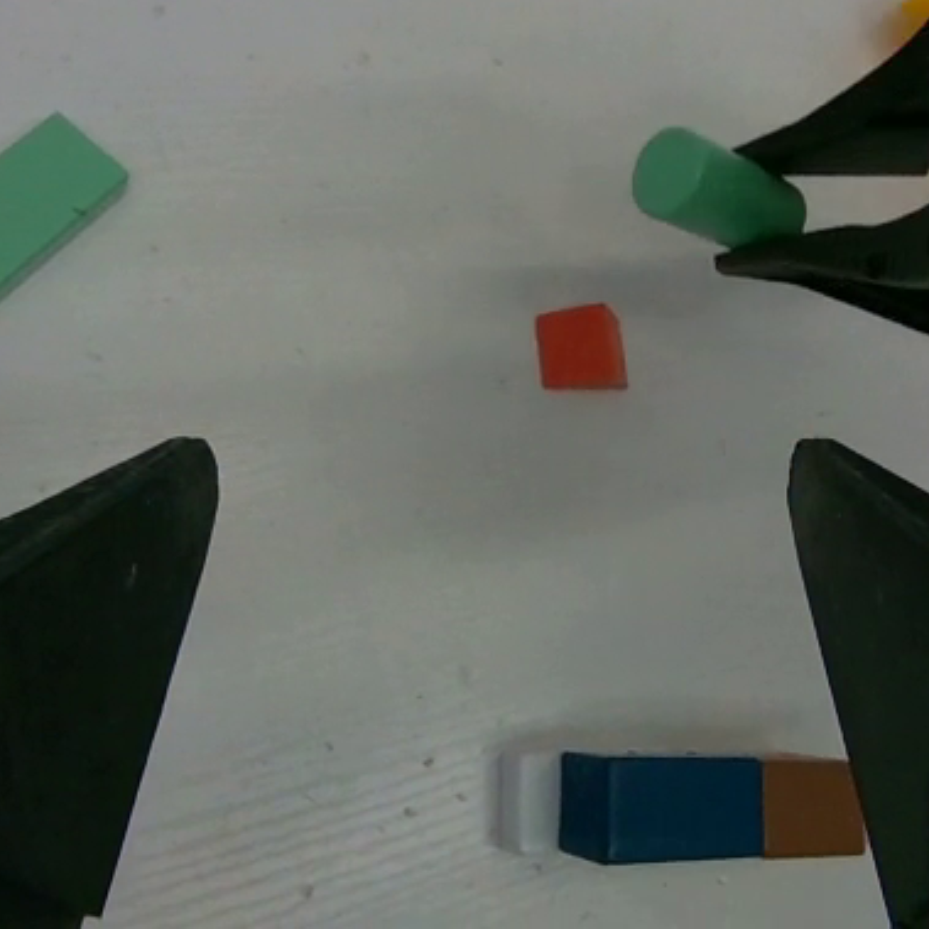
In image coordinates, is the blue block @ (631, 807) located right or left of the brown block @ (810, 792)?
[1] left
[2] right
[1] left
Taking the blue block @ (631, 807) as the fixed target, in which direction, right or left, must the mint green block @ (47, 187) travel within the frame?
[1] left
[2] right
[2] right
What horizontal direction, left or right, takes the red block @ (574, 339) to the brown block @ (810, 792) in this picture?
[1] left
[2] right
[2] right
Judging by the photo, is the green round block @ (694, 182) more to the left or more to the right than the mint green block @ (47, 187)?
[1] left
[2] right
[2] right
